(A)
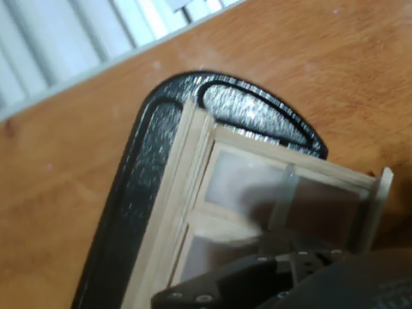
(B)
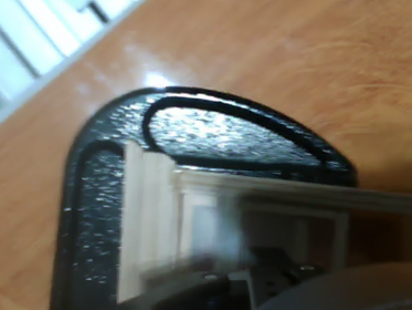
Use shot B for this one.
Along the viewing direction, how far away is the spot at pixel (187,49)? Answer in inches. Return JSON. {"result_in": 10.0}
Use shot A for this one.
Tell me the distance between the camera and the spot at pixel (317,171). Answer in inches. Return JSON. {"result_in": 10.1}
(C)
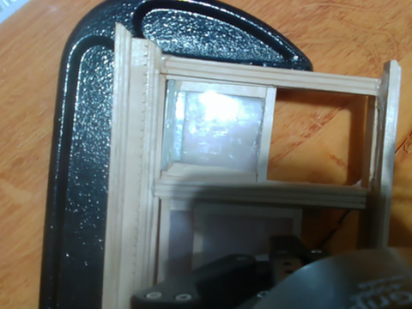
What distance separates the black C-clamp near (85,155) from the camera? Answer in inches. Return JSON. {"result_in": 8.4}
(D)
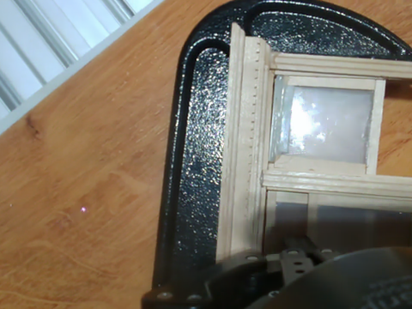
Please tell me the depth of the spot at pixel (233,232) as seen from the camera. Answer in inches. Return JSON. {"result_in": 8.1}
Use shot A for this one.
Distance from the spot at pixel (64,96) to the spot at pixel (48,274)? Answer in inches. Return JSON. {"result_in": 5.3}
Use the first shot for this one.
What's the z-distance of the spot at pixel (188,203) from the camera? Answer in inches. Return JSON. {"result_in": 10.7}
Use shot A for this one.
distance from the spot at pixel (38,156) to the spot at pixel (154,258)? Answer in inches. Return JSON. {"result_in": 4.7}
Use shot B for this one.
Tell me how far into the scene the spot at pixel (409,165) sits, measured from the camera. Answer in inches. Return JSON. {"result_in": 10.2}
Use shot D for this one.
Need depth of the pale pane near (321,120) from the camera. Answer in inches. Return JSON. {"result_in": 8.3}
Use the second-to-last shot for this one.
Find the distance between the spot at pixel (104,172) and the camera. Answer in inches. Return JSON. {"result_in": 8.5}
